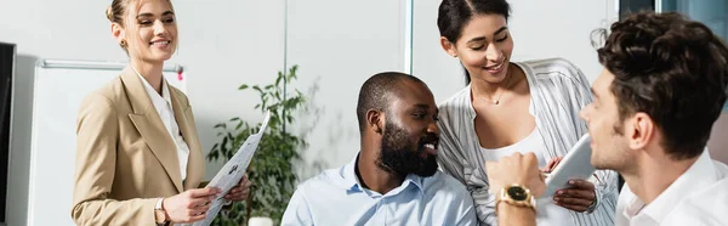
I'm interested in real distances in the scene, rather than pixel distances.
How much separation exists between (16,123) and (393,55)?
1.92 m

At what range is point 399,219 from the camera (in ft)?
7.02

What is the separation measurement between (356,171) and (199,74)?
101 inches

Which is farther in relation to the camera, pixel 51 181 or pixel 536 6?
pixel 51 181

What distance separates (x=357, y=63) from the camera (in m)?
4.41

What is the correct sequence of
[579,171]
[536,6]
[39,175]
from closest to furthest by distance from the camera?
[579,171] < [536,6] < [39,175]

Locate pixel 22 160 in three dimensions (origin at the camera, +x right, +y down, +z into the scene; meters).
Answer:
(-1.71, 0.24, 4.16)

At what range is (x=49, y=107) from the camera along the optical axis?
13.5ft

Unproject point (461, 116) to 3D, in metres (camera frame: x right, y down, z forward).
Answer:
(0.25, 0.01, 2.17)

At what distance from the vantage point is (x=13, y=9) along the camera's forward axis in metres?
4.18

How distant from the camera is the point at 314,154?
4.66 metres

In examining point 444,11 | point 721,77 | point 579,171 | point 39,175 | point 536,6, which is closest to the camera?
point 721,77

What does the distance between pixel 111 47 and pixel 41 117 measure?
1.75ft

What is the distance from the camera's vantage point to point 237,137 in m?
4.44

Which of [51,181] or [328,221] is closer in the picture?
[328,221]

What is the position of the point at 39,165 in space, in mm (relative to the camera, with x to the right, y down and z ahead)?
(-1574, 256, 4035)

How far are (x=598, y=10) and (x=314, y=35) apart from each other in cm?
197

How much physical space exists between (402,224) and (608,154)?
0.79m

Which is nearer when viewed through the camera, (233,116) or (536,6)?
(536,6)

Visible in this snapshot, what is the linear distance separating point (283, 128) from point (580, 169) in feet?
9.80

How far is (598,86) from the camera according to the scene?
1489mm

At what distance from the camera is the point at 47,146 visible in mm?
4066

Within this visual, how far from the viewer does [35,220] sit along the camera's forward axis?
13.2ft
